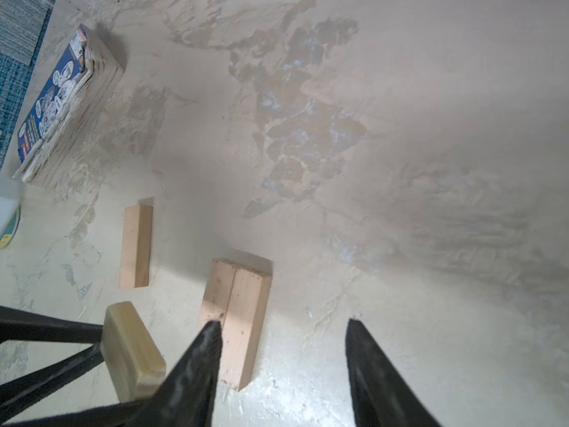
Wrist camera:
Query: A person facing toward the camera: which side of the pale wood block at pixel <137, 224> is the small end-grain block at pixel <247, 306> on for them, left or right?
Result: Left
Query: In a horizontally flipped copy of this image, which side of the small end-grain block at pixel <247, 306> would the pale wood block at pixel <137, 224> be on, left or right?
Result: Right
